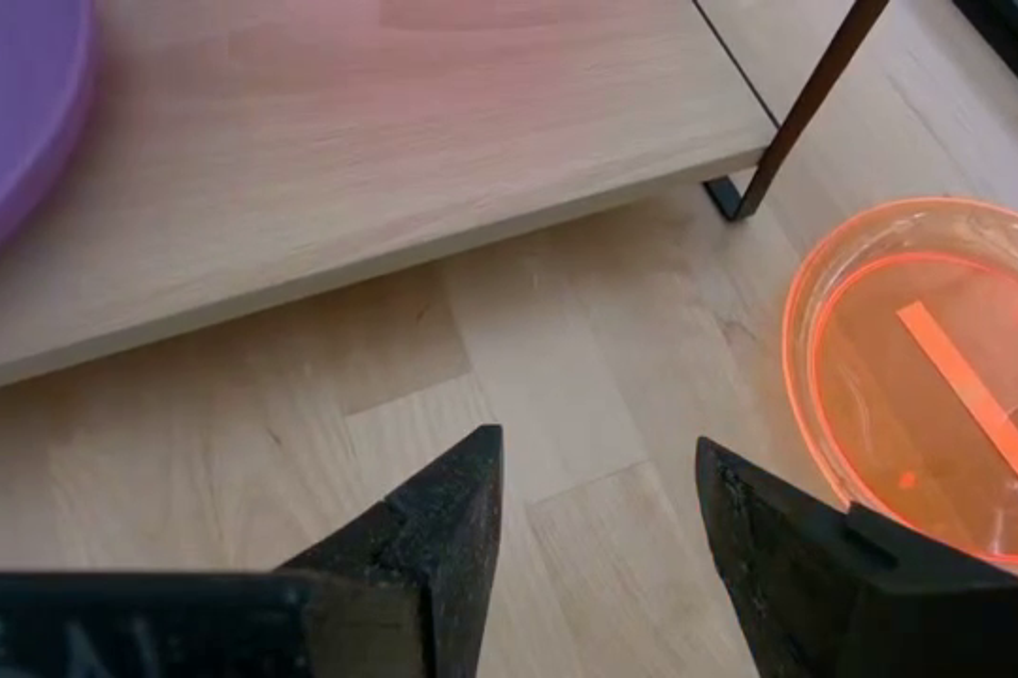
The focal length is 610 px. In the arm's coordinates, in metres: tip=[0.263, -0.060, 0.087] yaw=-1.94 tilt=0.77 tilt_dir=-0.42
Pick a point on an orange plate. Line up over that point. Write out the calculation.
Orange plate: pixel (945, 379)
Going straight down, the gripper lands at: (553, 518)
Gap right in the picture: about 0.148 m
Gap up in the picture: about 0.051 m
Picture right, in the arm's axes = (cos(yaw), sin(yaw)) = (cos(-1.94), sin(-1.94)) = (-0.361, -0.933)
Picture up, in the arm's axes = (-sin(yaw), cos(yaw)) = (0.933, -0.361)
Move = gap right * picture right + gap up * picture up = 0.148 * (-0.361, -0.933) + 0.051 * (0.933, -0.361) = (-0.006, -0.156) m
Target = tip + move = (0.263, -0.060) + (-0.006, -0.156) = (0.257, -0.216) m
Length of the move = sqrt((-0.006)^2 + (-0.156)^2) = 0.156 m
Lined up before the move (within 0.02 m)? 0.156 >= 0.02, so no
